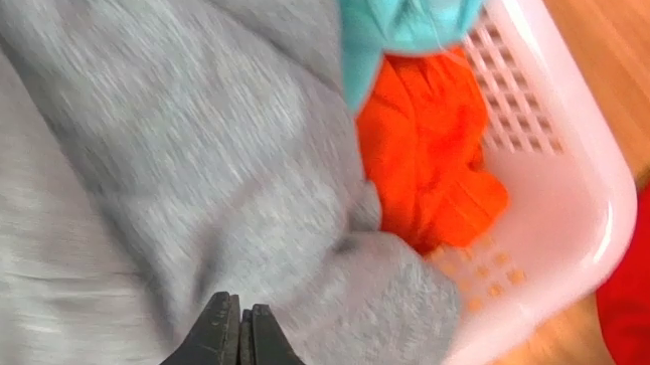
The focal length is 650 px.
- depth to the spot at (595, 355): 0.402 m
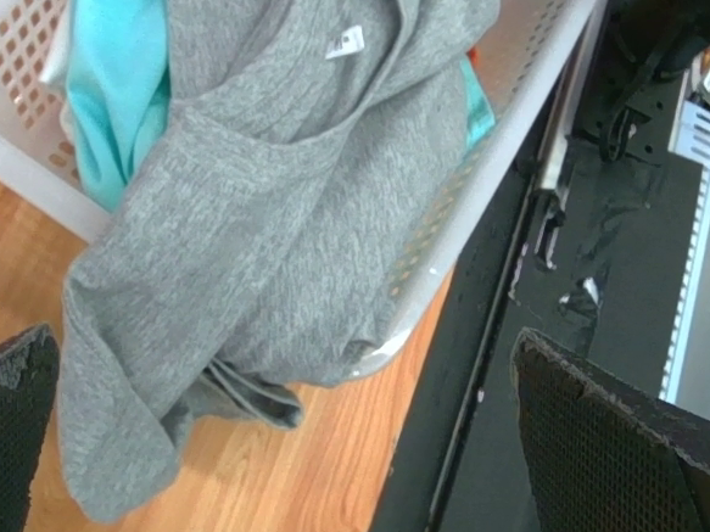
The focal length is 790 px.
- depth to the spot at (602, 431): 0.110 m
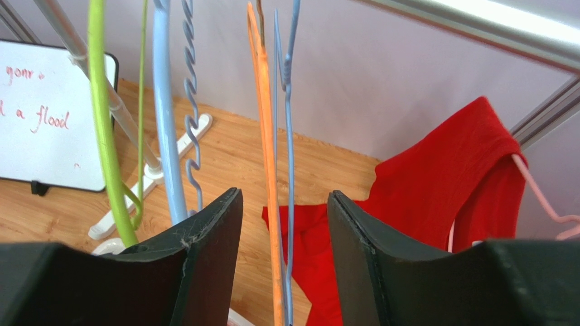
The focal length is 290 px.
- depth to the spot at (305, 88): 0.626 m
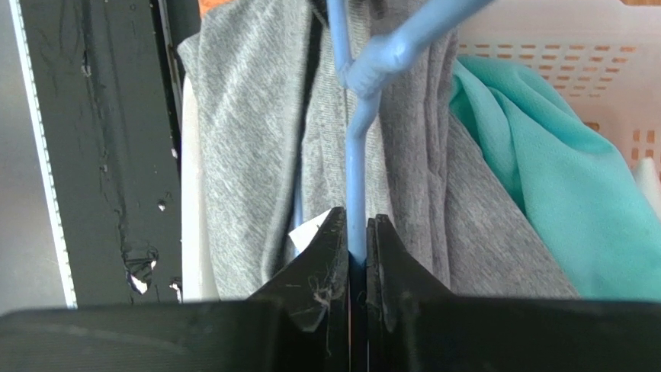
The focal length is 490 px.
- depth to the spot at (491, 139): 0.204 m
